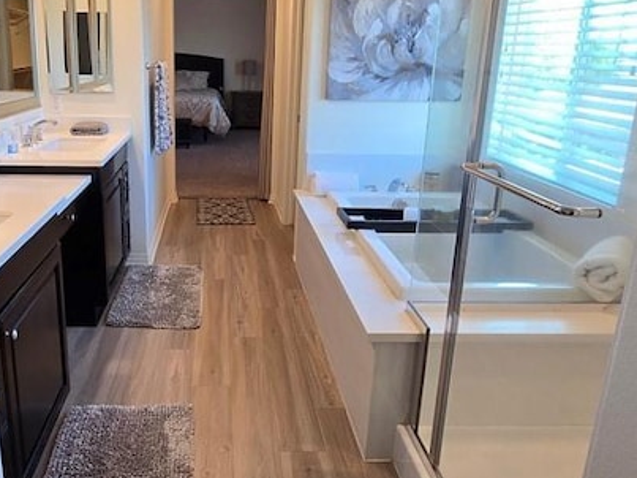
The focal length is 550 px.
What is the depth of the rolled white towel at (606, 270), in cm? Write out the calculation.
Opposite edges: (609, 237), (609, 305)
Actual span ≈ 26.5 cm
Apparent span = 305 − 237 = 68 px
Distance = focal length × actual span / apparent span = 550 × 26.5 / 68 = 214.3 cm
